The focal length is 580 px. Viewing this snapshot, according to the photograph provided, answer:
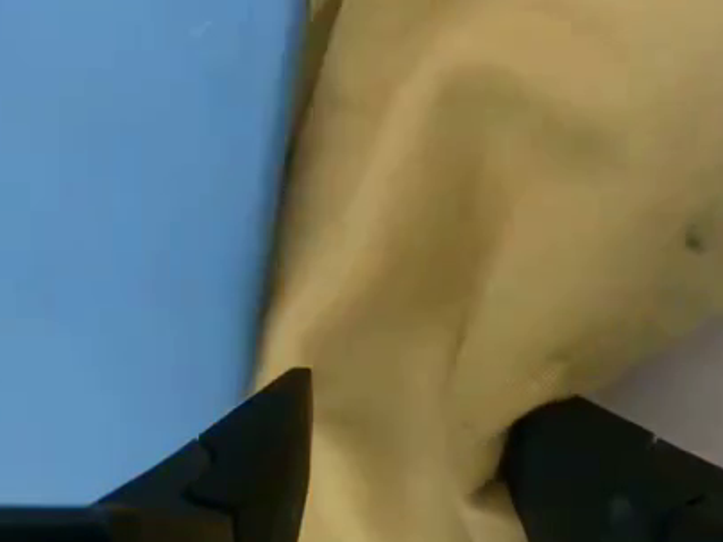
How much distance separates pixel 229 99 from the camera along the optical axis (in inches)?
5.40

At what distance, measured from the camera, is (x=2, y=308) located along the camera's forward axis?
0.175m

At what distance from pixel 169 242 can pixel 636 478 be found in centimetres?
12.3

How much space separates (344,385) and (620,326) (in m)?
0.058

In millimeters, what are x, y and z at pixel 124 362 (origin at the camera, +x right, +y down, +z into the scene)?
(-68, 26, 164)

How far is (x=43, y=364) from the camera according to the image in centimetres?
17.4

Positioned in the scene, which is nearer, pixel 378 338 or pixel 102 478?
pixel 378 338

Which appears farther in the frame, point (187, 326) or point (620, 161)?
point (187, 326)

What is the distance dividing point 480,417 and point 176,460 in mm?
65

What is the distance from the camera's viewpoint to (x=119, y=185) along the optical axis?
0.499 ft

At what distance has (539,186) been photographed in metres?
0.115

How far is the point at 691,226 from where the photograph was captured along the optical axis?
0.107 metres

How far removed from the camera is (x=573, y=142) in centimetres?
11.0

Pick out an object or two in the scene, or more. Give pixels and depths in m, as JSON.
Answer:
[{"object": "napkin", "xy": [396, 376], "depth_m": 0.127}]

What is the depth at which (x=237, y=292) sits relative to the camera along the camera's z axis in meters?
0.148

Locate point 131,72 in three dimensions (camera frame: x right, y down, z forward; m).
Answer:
(-0.058, -0.050, 0.144)

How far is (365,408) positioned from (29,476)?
0.427ft
